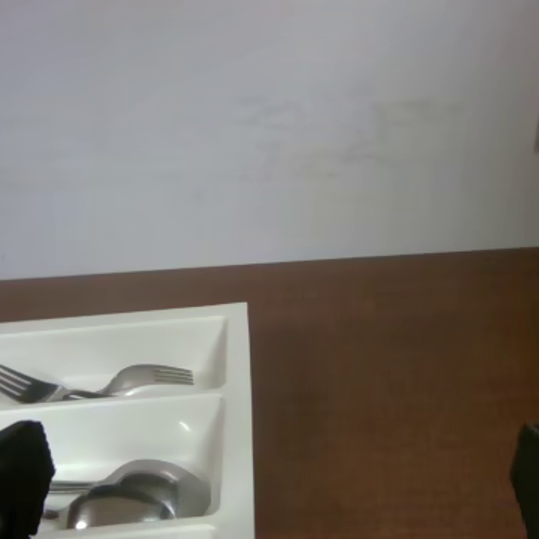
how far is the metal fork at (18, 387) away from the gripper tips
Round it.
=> 39cm away.
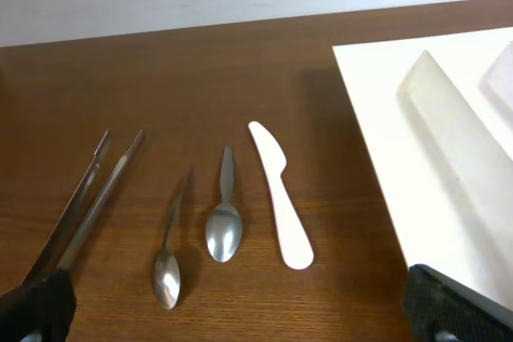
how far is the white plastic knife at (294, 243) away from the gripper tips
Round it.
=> 18cm away.
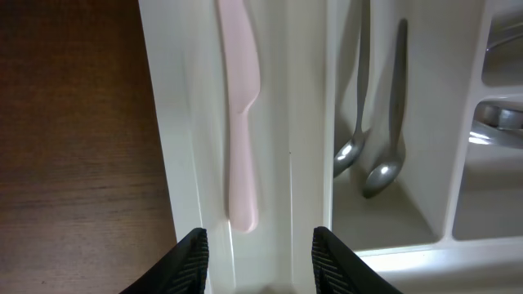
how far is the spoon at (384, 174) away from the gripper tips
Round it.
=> 15cm away.
